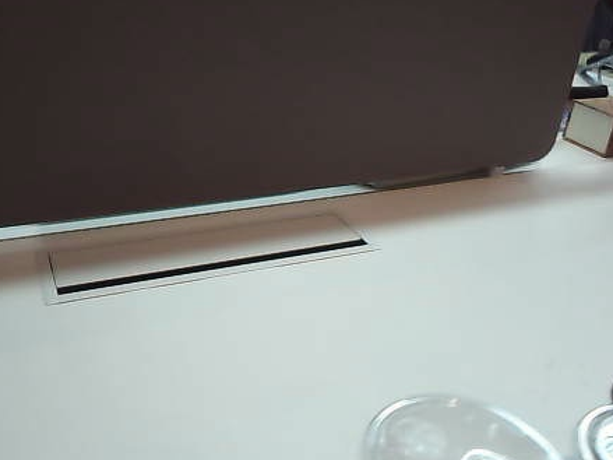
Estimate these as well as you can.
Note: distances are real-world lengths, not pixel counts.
From the point at column 279, row 260 to the point at column 552, row 37 it is 536 millimeters.
Measured from the camera, the point at column 555, row 260 is 815 millimeters away.
The point at column 279, row 260 is farther from the camera than the point at column 553, row 344 by 113 millimeters.
